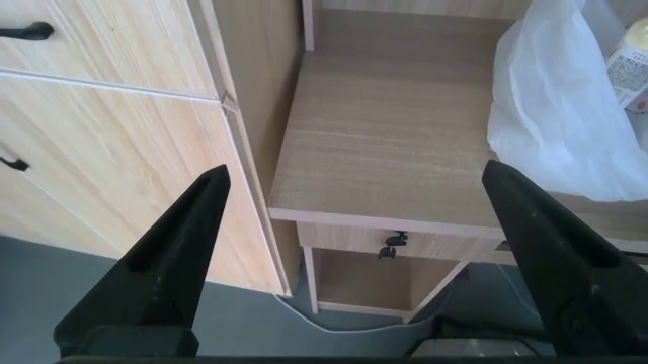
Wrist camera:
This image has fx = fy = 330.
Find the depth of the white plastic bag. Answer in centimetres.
around 39.5 cm

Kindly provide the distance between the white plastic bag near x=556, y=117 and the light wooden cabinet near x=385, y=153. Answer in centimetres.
around 20.6 cm

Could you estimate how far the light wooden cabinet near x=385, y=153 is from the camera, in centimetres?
around 46.2 cm

